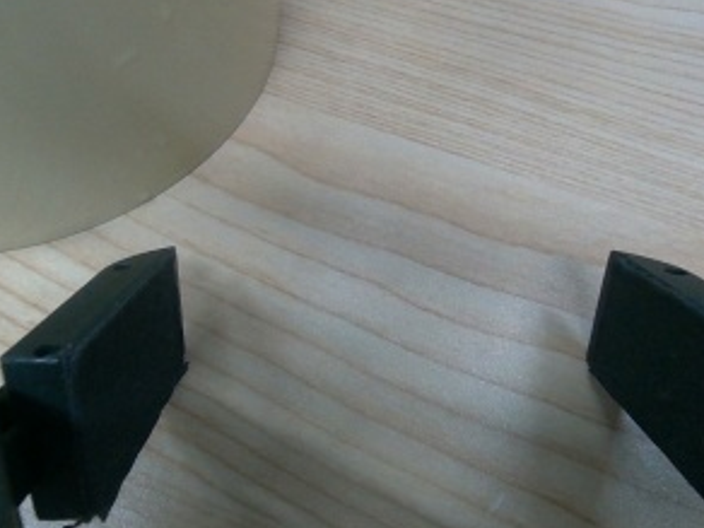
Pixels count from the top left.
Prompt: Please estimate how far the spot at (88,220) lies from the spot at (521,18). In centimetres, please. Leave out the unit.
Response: 12.7

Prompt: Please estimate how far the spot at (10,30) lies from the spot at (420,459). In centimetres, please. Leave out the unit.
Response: 9.5

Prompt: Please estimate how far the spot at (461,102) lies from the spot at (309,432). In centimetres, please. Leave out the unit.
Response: 8.8

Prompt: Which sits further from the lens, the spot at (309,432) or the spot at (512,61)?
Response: spot at (512,61)

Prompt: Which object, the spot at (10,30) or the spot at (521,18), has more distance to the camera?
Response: spot at (521,18)

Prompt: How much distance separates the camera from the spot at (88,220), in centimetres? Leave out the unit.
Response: 11.1

